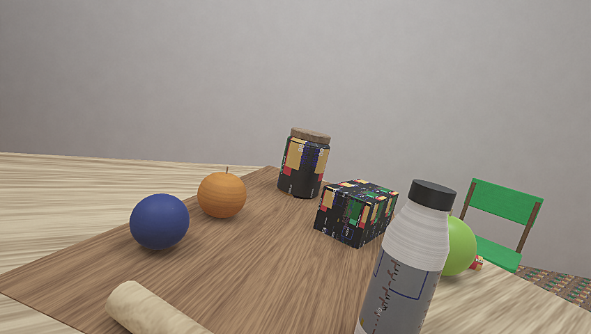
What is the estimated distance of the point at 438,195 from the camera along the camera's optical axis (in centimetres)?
20.8

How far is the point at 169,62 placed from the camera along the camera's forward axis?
258.6cm

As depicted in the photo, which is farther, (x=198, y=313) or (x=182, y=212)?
(x=182, y=212)

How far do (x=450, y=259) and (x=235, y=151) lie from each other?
8.308ft

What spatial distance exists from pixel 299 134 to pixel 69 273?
15.06 inches

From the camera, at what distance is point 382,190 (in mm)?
488

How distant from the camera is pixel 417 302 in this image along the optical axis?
21.6cm

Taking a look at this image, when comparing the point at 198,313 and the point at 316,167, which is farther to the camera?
the point at 316,167

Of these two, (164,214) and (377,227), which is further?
(377,227)

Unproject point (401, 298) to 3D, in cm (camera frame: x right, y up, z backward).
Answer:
(7.4, -9.2, -21.7)

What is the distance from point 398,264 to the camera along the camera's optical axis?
0.216 metres

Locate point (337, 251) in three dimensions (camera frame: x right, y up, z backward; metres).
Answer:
(0.053, -0.107, -0.393)

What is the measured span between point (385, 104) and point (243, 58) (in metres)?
1.293

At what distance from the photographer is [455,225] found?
0.374m

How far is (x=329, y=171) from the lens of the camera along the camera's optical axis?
2864mm

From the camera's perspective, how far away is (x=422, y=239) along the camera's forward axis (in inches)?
8.25

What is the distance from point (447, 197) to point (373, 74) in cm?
267.8
